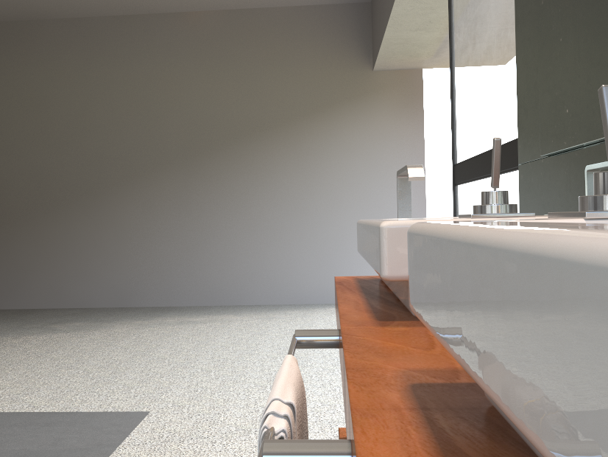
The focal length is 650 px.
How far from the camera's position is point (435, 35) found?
5313 millimetres

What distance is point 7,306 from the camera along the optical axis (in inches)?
264

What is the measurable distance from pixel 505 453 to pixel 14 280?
23.1 feet

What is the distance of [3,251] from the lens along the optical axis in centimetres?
671

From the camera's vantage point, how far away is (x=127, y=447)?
249 centimetres

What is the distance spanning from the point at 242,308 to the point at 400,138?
2.29m

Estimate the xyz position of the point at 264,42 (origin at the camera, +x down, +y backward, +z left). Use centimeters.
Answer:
(-188, -658, 40)

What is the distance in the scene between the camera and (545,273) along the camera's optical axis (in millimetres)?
230

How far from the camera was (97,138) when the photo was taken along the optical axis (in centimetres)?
665

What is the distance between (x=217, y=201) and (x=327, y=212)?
1120 mm

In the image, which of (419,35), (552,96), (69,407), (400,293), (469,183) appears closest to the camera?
(400,293)

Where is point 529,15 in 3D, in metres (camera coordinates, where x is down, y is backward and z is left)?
(-0.49, -1.54, -0.52)

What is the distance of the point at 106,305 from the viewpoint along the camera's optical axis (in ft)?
21.9

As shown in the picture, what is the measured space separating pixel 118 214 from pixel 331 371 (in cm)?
375

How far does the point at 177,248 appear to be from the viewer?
6642mm

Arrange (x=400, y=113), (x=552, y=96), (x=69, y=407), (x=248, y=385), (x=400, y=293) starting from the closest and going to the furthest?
(x=400, y=293) → (x=552, y=96) → (x=69, y=407) → (x=248, y=385) → (x=400, y=113)

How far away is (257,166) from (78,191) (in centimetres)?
188

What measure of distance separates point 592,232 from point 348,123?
6447mm

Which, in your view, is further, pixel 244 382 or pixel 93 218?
pixel 93 218

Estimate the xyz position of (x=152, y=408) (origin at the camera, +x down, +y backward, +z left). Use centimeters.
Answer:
(84, -301, 71)

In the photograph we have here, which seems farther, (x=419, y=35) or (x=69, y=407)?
(x=419, y=35)

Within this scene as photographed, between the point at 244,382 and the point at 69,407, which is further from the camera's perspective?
the point at 244,382

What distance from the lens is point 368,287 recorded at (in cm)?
144
